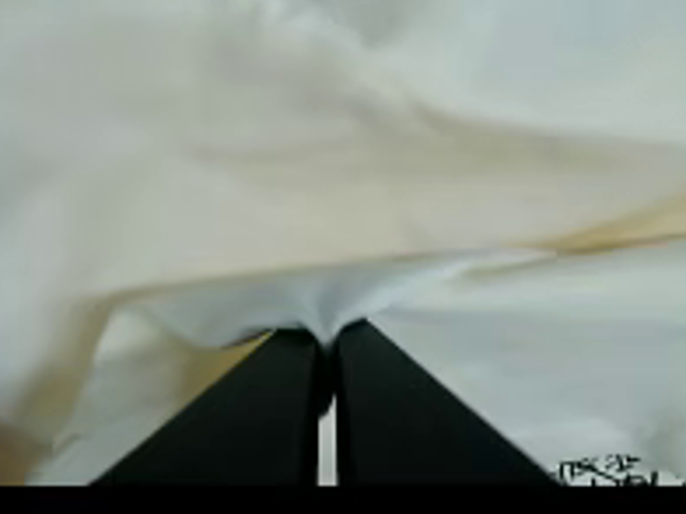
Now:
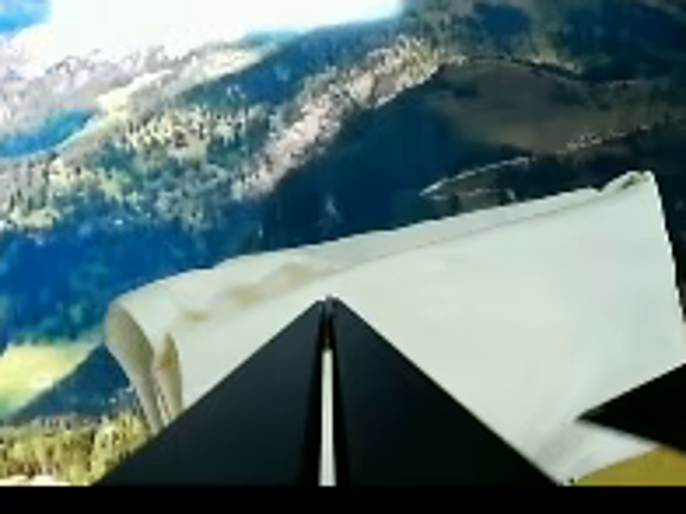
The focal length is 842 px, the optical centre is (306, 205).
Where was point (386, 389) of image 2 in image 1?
on the gripper
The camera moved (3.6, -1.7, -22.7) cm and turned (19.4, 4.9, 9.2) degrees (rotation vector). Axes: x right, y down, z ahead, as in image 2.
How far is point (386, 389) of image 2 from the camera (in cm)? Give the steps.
In image 1: it moves with the camera, so can't triangulate
Estimated depth ~ 12.8 cm
